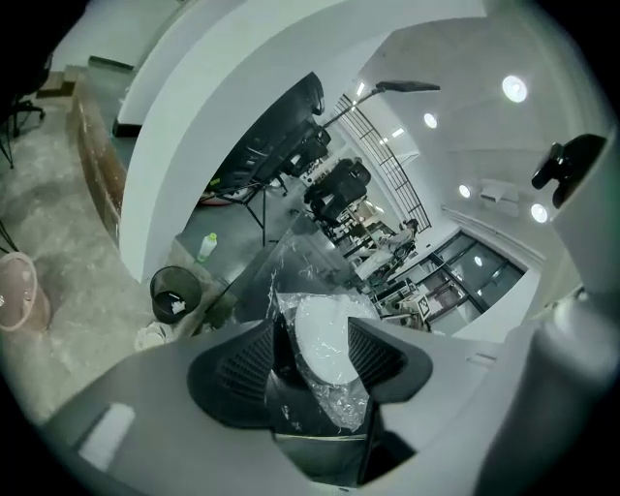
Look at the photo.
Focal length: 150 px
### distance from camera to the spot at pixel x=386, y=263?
About 2275 mm

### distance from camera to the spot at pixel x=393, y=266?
About 2205 mm

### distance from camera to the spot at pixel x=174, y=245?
About 581 mm

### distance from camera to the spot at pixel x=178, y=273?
About 555 mm

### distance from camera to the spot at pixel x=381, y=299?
About 556 mm

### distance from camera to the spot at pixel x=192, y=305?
About 541 mm

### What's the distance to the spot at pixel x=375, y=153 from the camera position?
About 4703 mm

